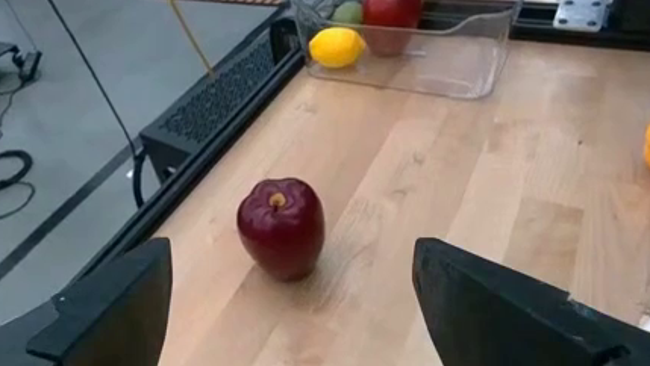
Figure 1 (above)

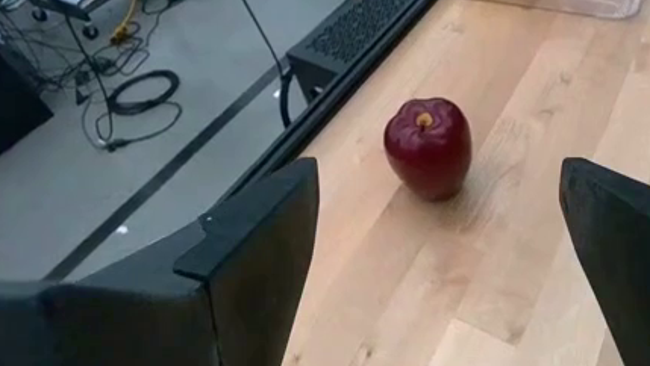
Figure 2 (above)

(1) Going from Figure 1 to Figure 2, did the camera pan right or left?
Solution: left
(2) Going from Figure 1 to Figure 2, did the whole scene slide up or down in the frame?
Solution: up
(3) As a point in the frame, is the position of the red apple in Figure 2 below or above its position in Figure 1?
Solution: above
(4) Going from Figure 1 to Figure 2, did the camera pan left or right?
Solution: left
